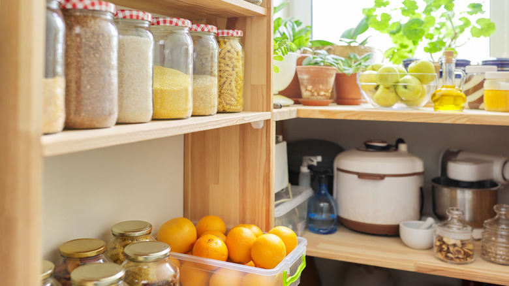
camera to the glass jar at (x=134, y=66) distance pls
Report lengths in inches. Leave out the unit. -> 54.6
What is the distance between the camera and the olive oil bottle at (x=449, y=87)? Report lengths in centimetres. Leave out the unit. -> 202.0
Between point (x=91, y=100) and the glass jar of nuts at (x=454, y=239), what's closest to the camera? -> point (x=91, y=100)
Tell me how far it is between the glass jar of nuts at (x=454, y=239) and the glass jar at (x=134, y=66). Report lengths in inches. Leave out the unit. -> 41.5
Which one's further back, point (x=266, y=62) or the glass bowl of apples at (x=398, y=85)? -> glass bowl of apples at (x=398, y=85)
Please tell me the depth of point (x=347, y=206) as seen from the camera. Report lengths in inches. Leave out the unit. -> 87.0
